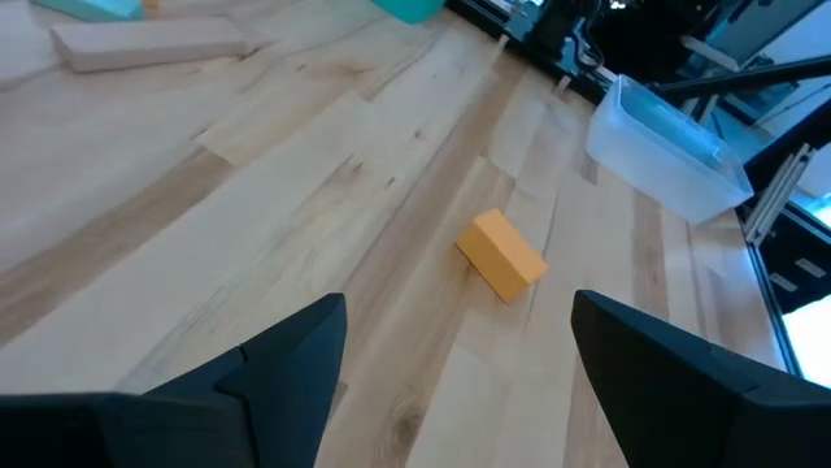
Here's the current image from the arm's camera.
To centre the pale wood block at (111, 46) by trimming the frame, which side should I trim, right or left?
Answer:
Right.
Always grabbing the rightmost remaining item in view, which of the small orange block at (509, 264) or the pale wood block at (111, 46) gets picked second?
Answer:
The pale wood block.
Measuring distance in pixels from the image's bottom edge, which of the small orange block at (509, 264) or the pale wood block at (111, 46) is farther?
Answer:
The pale wood block.
